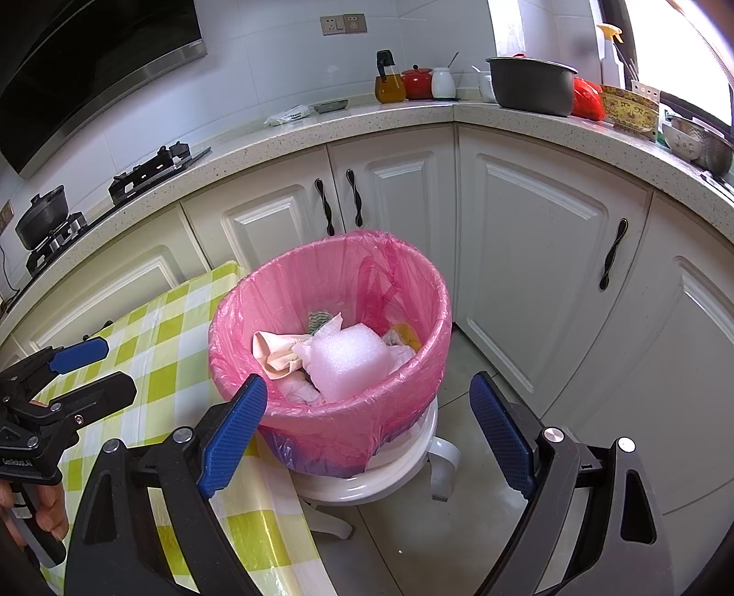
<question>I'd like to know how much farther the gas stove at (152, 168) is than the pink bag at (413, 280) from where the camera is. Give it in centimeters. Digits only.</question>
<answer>17.3</answer>
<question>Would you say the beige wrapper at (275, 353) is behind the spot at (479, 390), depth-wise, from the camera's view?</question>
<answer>Yep</answer>
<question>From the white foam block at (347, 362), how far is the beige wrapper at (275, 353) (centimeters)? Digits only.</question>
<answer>11.0</answer>
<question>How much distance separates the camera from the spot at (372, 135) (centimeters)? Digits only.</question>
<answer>48.1</answer>
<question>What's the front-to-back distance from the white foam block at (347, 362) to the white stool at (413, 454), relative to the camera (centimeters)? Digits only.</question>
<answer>7.8</answer>
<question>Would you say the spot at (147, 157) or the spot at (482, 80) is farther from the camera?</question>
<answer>spot at (147, 157)</answer>
